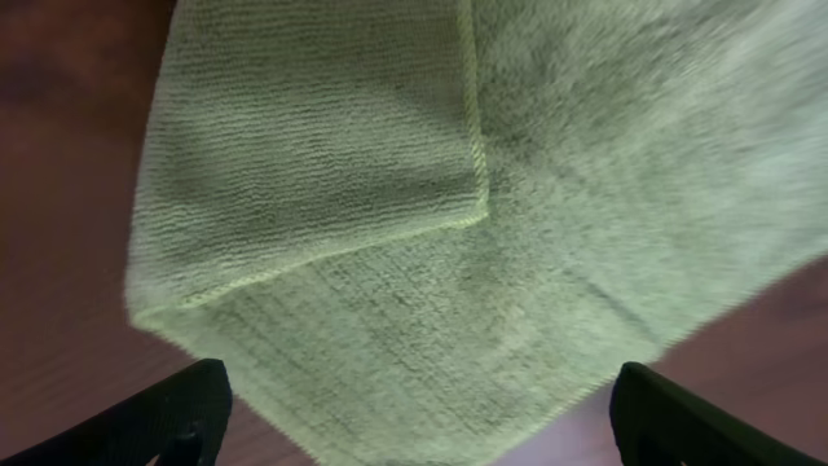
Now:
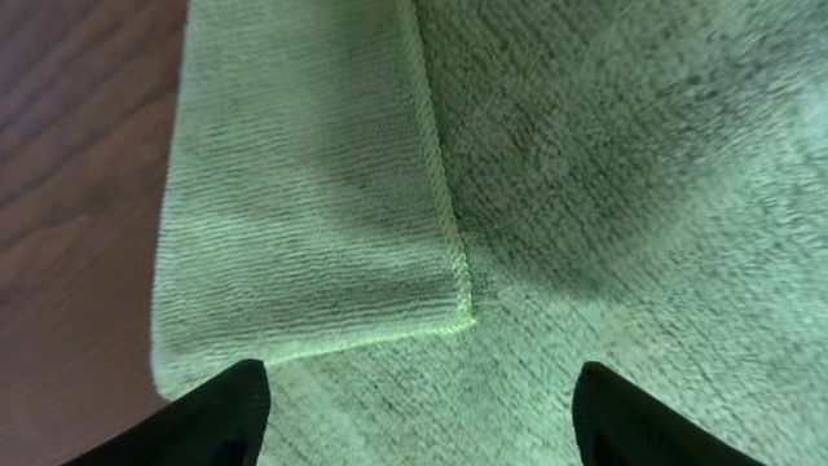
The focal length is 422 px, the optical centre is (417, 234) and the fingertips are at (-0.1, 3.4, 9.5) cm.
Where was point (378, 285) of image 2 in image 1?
[406, 183]
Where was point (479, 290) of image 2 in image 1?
[493, 186]
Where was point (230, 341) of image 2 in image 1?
[253, 244]
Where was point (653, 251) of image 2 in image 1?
[624, 153]
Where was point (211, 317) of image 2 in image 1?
[221, 222]
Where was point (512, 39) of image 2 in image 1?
out of view
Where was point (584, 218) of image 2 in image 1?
[581, 125]
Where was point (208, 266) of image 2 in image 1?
[215, 166]
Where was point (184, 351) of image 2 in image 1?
[192, 260]
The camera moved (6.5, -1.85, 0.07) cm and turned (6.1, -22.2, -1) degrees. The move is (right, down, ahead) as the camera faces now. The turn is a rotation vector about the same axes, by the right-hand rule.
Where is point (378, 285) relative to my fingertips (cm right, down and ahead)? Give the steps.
Same point in image 1: (406, 183)
Lens distortion: small
Without the rotation = (406, 183) rotated by (-6.1, 22.2, 1) degrees = (577, 228)
Disparity in x = 577 - 378 = 199 px
Pixels from centre = 577 - 417 = 160 px
Depth = (focal length * move right - pixels from centre * move ahead) / disparity = (422 * 6.5 - 160 * 0.07) / 199 = (2743 - 11.2) / 199 = 2731.8 / 199 = 13.7 cm
Right of the camera = (x - centre x) * depth / focal length = (378 - 417) * 13.7 / 422 = -1.3 cm
Down from the camera = (y - centre y) * depth / focal length = (285 - 234) * 13.7 / 422 = 1.7 cm
Offset = (right, down, depth) - fingertips = (-1.3, 1.7, 13.7) - (-0.1, 3.4, 9.5) = (-1.2, -1.7, 4.2) cm
Between the fingers? no
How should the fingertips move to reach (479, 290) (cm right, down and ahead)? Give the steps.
Same point in image 1: (493, 186)
Lens distortion: small
Without the rotation = (493, 186) rotated by (-6.1, 22.2, 1) degrees = (684, 231)
Disparity in x = 684 - 479 = 205 px
Pixels from centre = 684 - 417 = 267 px
Depth = (focal length * move right - pixels from centre * move ahead) / disparity = (422 * 6.5 - 267 * 0.07) / 205 = (2743 - 18.69) / 205 = 2724.31 / 205 = 13.3 cm
Right of the camera = (x - centre x) * depth / focal length = (479 - 417) * 13.3 / 422 = 2.0 cm
Down from the camera = (y - centre y) * depth / focal length = (290 - 234) * 13.3 / 422 = 1.8 cm
Offset = (right, down, depth) - fingertips = (2.0, 1.8, 13.3) - (-0.1, 3.4, 9.5) = (2.1, -1.6, 3.8) cm
Between the fingers? no
